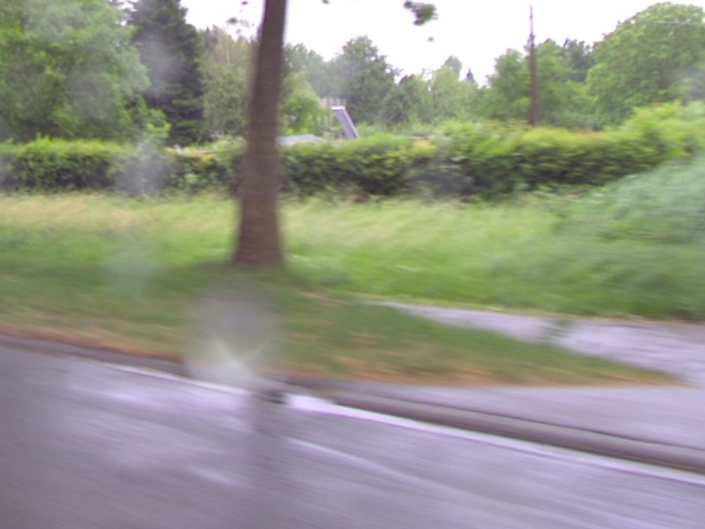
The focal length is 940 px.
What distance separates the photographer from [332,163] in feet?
91.7

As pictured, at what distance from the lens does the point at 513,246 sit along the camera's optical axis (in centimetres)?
1978

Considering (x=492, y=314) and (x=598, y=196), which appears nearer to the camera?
(x=492, y=314)

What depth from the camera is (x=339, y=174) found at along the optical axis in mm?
27885

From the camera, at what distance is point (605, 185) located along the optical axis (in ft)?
82.7

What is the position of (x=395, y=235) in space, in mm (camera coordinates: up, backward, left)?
(657, -21974, -889)

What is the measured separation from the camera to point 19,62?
3851cm

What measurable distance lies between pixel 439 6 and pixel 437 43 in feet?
1.92

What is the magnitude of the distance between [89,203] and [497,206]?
11775mm

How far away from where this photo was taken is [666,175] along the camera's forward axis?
75.7 ft

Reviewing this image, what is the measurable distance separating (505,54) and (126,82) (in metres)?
20.7

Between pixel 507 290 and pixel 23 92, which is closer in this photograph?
pixel 507 290

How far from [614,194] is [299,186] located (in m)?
9.92

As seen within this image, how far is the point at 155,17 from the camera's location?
5859 centimetres

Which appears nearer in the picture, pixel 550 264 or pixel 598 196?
pixel 550 264

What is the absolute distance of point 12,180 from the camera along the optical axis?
3221 centimetres

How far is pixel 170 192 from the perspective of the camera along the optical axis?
1192 inches

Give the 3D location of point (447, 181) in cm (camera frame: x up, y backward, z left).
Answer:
(226, -2710, -251)

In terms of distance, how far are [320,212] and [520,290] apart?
12214 millimetres

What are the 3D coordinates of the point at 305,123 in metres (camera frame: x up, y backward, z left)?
(8.12, -56.56, 2.79)

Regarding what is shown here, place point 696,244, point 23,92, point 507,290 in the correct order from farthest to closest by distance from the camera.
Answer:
point 23,92 > point 696,244 > point 507,290

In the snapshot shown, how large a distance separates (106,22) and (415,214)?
17554 millimetres

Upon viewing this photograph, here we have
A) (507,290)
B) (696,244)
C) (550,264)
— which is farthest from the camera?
(696,244)
